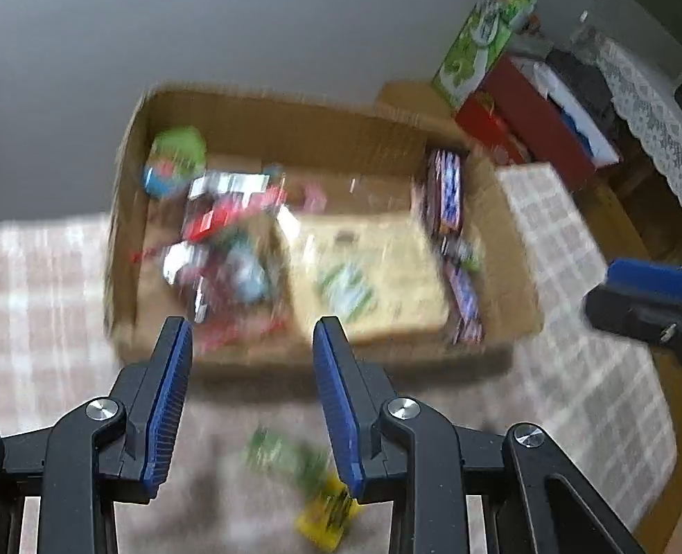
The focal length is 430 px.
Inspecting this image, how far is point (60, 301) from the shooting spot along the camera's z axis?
207mm

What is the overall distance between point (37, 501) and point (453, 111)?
973mm

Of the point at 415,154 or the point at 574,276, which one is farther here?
the point at 574,276

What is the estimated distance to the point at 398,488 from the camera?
0.07 m

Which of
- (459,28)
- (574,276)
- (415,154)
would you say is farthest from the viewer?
(459,28)

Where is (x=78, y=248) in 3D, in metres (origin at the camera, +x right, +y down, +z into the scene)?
(-0.159, -0.014, 0.225)

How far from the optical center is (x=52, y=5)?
1.248ft

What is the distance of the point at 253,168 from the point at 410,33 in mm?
635

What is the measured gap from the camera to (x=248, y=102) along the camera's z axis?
0.26 meters

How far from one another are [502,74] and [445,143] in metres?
0.59

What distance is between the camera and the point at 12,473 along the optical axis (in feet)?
0.19

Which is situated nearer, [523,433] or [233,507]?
[523,433]

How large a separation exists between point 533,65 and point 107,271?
943 mm

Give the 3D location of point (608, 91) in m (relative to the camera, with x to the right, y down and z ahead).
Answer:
(0.780, -0.465, 0.939)

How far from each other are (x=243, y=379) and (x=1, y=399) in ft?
0.46

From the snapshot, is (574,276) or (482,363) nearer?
(482,363)

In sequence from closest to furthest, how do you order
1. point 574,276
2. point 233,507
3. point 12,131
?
point 233,507, point 574,276, point 12,131

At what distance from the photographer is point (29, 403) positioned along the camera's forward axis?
17.6 centimetres

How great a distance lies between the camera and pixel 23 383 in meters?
0.18

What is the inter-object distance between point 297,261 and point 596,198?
3.527 ft

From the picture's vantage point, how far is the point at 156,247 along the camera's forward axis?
0.24 m

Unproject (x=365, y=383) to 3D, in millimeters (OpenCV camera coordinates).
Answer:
(6, 24, 95)

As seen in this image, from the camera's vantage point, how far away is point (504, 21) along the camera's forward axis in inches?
27.97
